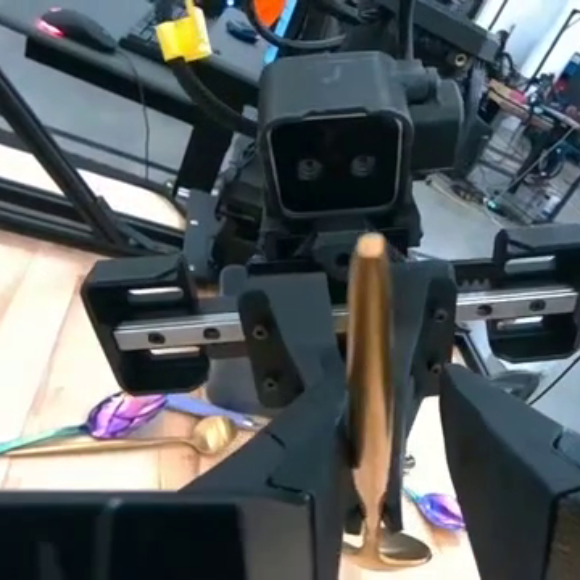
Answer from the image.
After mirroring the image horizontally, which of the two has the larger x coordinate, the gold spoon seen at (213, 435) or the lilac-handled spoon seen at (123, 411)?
The lilac-handled spoon

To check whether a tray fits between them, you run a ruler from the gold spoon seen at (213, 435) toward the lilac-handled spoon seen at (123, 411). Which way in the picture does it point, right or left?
Left

